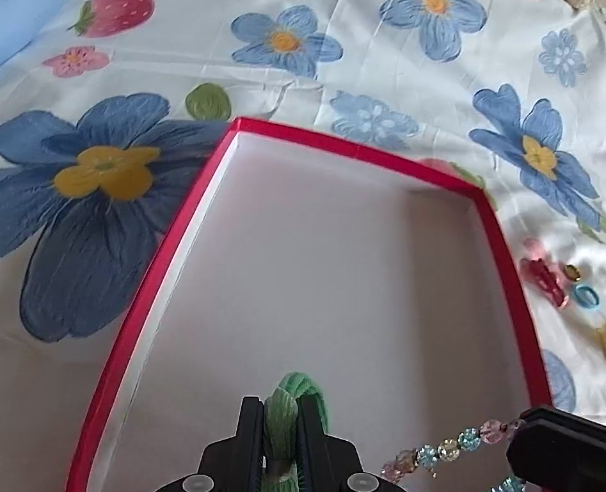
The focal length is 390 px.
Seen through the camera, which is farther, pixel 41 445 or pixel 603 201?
pixel 603 201

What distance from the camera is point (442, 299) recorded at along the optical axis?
245mm

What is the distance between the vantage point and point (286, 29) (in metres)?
0.474

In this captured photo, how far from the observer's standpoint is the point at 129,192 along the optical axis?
255 mm

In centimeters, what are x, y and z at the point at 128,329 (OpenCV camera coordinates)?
(-7.3, 3.3, 15.1)

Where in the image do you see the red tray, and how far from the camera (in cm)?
[498, 245], 26.7 cm

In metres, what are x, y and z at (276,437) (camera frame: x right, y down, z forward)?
(-0.007, 0.054, 0.101)

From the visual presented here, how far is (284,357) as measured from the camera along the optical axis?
0.617ft

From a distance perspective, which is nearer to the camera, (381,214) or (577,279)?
(381,214)

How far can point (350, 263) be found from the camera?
9.78 inches

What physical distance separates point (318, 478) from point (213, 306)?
13.7 centimetres

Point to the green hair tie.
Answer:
(293, 388)

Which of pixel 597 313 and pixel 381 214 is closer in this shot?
pixel 381 214

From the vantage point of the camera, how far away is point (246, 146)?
30.7 cm

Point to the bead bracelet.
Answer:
[455, 445]

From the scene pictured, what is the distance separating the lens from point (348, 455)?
8.2cm

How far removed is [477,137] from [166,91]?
418mm

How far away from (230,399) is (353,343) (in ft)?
0.242

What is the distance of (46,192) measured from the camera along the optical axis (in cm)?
23.7

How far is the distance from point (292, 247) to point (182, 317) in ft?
0.280
